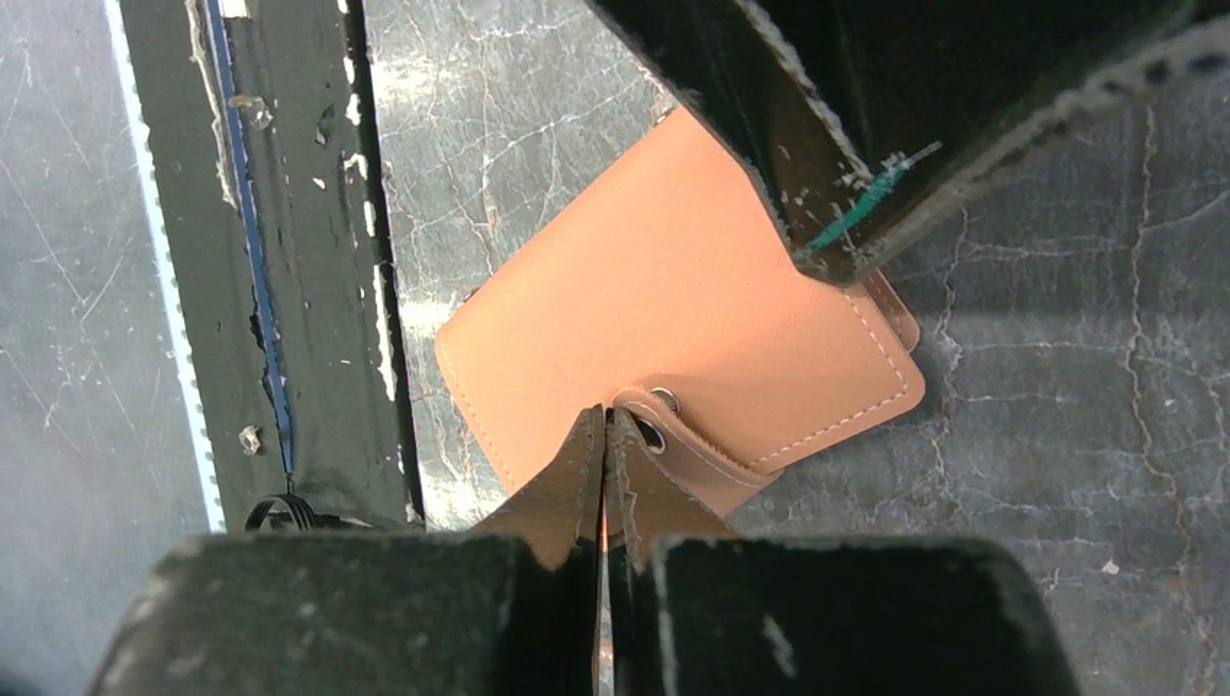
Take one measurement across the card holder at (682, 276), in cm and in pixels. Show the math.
Real span ≈ 8.0 cm
Edge pixels: (545, 227), (771, 472)
Span in pixels = √((771 − 545)² + (472 − 227)²) = 333 px
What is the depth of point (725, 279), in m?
0.132
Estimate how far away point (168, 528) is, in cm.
30.4
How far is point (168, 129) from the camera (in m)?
0.238
